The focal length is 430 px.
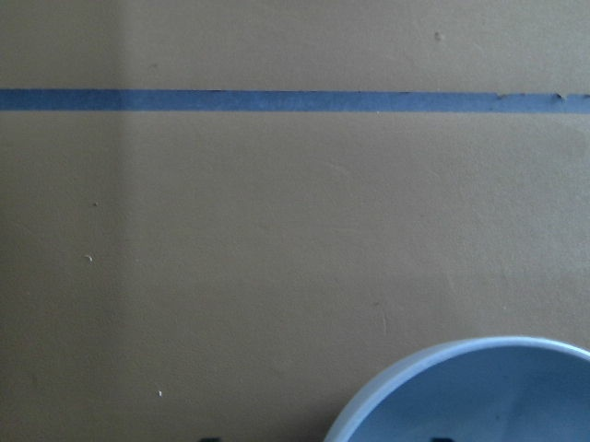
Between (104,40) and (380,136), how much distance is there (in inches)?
5.22

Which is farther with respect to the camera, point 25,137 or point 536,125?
point 536,125

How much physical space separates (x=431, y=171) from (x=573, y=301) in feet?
0.293

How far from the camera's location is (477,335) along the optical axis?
19.2 centimetres

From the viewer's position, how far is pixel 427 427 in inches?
6.96

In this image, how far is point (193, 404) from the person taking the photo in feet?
0.585

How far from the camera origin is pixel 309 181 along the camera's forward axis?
0.194 meters

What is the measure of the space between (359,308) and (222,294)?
2.36 inches

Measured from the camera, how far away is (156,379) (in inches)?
7.01

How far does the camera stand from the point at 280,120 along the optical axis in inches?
7.71

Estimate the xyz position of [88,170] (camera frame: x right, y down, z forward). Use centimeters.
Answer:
(-9.0, -2.3, 18.5)

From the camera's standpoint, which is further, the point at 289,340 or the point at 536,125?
the point at 536,125

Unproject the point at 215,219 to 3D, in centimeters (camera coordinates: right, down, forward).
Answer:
(-3.5, -0.2, 18.8)

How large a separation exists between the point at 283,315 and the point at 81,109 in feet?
0.416

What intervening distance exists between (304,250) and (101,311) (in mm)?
89

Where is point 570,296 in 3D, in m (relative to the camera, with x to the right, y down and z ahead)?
(0.128, 0.034, 0.198)

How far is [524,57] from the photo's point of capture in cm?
21.0

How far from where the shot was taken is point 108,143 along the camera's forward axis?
18.8 cm

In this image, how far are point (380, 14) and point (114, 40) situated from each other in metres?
0.124

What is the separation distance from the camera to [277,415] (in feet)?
0.593
